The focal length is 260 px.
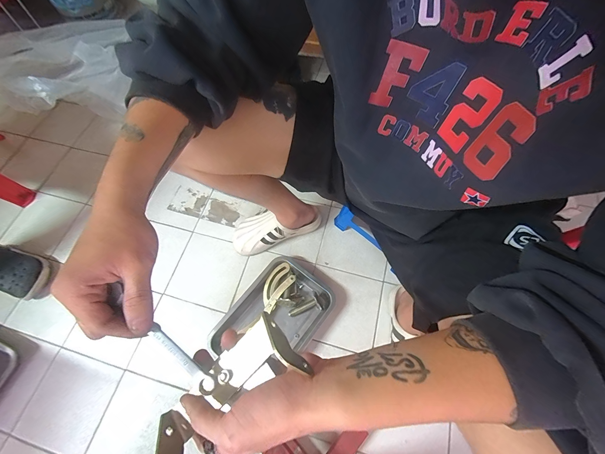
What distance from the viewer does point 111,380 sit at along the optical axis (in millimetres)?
704

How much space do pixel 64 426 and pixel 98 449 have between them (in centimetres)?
11.8

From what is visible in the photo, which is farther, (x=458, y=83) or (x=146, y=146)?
(x=146, y=146)

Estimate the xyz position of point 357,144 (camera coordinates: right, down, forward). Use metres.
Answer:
(0.067, -0.100, 0.323)

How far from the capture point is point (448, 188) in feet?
0.849

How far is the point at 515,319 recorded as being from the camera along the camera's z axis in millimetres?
196

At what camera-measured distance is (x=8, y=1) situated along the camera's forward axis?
57.48 inches

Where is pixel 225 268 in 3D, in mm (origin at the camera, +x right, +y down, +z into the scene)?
(-236, 126, 810)

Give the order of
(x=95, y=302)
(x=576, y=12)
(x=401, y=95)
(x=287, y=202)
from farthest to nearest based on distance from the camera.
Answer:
(x=287, y=202), (x=401, y=95), (x=95, y=302), (x=576, y=12)

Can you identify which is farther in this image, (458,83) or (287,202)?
(287,202)

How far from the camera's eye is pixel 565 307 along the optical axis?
0.603 ft

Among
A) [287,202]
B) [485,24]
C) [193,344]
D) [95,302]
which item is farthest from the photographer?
[193,344]

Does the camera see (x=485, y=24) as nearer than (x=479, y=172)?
Yes

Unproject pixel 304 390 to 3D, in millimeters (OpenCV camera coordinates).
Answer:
(1, 122, 197)

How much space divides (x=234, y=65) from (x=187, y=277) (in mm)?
657

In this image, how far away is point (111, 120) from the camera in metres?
1.142

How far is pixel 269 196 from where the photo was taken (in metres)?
0.585

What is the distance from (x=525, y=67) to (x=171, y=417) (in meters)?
0.402

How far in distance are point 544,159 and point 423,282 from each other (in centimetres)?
23.6

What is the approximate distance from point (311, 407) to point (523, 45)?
0.302m

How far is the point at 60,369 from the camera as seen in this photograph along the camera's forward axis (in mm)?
725

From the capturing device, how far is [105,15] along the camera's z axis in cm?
149.0

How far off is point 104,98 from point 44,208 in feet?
1.522
